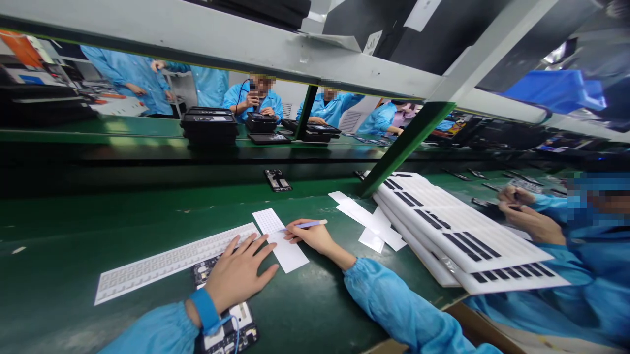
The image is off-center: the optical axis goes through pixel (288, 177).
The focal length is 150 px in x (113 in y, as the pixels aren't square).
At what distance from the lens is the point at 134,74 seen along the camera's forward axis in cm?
127.3

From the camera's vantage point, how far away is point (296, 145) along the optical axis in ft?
3.487

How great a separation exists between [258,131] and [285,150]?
0.814 ft

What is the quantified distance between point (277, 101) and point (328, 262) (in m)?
1.439

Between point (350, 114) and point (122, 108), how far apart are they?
296.4cm

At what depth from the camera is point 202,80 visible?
1275mm

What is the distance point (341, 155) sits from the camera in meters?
1.372

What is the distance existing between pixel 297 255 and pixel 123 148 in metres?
1.445

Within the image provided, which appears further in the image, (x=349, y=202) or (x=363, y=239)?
(x=349, y=202)

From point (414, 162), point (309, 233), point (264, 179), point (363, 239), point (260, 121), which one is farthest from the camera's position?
point (414, 162)

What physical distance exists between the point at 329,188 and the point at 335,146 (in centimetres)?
74.3

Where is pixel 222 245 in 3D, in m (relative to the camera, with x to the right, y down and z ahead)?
(-0.148, 0.201, 0.347)

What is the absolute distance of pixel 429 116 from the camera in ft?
1.148

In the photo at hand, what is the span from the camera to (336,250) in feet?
1.068

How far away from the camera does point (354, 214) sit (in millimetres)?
503

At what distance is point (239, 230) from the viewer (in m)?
0.384

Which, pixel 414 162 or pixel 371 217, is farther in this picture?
pixel 414 162

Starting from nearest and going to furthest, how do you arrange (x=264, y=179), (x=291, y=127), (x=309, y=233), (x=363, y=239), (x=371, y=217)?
(x=309, y=233) → (x=363, y=239) → (x=371, y=217) → (x=264, y=179) → (x=291, y=127)

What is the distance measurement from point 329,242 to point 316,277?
0.094 meters

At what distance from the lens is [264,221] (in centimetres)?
41.9

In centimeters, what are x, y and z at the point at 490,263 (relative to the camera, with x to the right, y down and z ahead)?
(43.5, 24.3, 33.1)

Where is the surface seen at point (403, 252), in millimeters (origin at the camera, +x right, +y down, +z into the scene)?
(302, 261, 406)

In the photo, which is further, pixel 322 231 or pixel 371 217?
pixel 371 217
